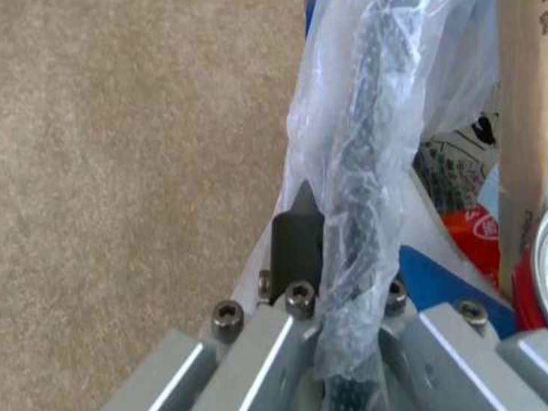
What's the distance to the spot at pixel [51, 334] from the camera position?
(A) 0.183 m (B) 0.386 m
(B) 0.386 m
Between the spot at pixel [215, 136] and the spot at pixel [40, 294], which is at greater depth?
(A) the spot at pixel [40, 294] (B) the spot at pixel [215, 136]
(B) the spot at pixel [215, 136]
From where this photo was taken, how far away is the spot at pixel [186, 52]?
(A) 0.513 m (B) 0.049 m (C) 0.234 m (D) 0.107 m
(A) 0.513 m
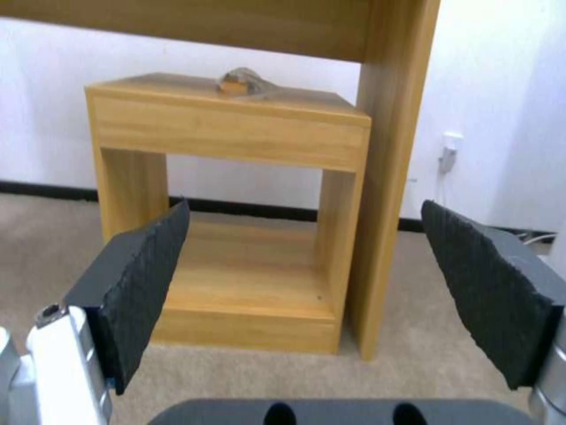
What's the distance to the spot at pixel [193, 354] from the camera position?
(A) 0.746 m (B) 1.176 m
(A) 0.746 m
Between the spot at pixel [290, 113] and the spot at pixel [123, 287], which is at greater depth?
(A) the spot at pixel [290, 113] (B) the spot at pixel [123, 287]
(A) the spot at pixel [290, 113]
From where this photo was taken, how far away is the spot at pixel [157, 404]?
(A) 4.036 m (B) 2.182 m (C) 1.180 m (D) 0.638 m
(D) 0.638 m
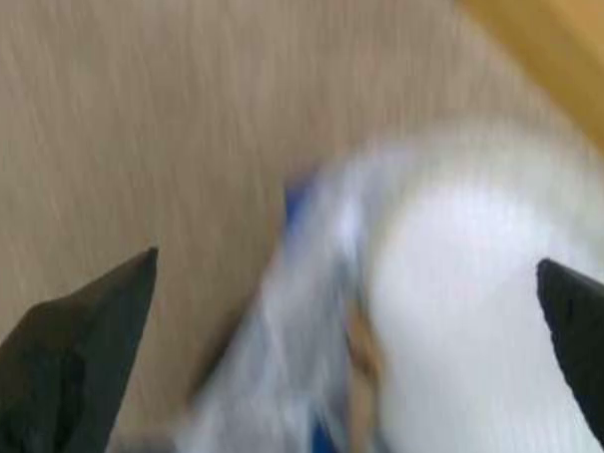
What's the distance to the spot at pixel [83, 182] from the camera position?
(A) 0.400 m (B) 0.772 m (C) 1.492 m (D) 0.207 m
(A) 0.400 m
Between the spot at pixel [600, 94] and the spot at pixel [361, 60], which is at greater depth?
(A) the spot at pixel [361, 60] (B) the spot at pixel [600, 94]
(B) the spot at pixel [600, 94]
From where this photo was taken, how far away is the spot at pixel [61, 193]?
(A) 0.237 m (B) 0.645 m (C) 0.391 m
(C) 0.391 m
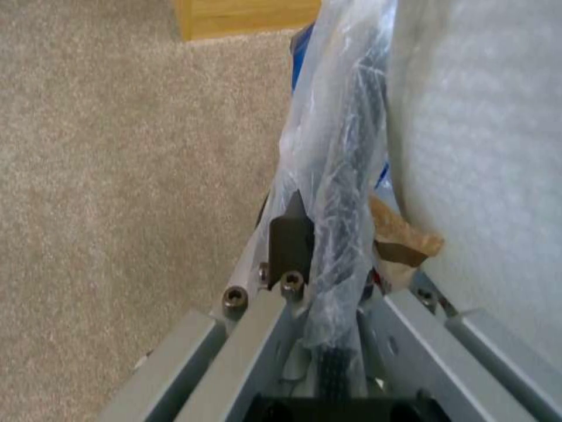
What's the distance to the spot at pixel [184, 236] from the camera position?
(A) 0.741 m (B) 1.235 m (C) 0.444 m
(C) 0.444 m
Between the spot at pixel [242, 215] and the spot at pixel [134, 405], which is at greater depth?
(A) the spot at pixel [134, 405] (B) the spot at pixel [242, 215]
(B) the spot at pixel [242, 215]
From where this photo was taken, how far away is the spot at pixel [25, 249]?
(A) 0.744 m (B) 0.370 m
(B) 0.370 m
